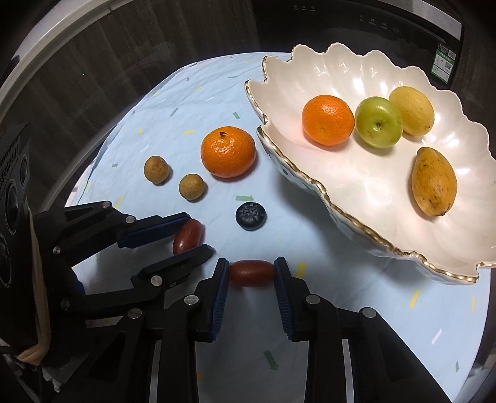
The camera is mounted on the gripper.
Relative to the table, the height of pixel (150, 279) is 0.04m.
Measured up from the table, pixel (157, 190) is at 0.00m.
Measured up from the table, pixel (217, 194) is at 0.00m.
